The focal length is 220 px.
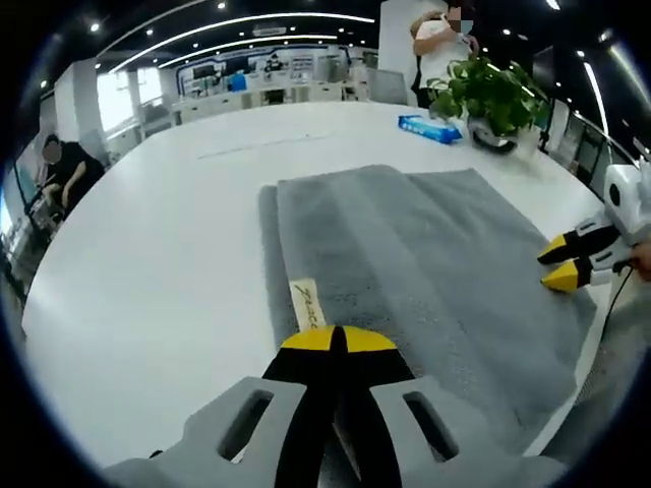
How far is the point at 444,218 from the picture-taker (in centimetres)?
20.5

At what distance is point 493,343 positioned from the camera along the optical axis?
10.7cm

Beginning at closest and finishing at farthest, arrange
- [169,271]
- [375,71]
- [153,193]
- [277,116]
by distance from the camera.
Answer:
[169,271], [153,193], [277,116], [375,71]

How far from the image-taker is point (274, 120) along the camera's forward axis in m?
0.562

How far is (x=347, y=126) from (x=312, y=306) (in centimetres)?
49.4

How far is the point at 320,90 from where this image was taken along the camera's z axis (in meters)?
2.178

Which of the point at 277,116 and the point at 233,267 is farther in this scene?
the point at 277,116

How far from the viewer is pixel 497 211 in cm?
24.3

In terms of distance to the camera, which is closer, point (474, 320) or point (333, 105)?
point (474, 320)

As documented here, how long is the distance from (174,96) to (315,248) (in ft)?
20.529

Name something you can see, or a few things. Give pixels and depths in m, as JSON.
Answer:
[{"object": "cream label", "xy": [305, 302], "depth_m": 0.135}, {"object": "grey towel", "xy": [437, 254], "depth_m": 0.169}, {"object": "potted plant", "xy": [488, 97], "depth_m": 0.376}]

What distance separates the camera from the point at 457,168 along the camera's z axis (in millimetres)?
347

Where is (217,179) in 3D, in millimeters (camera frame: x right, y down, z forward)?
(-175, -87, 283)

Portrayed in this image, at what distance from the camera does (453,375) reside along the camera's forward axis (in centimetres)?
9.7

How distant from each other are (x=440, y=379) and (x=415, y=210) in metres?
0.163

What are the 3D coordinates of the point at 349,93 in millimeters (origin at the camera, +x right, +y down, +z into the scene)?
(217, -1996, 2504)

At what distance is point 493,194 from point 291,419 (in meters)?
0.386

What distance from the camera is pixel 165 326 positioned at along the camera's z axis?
0.116 metres
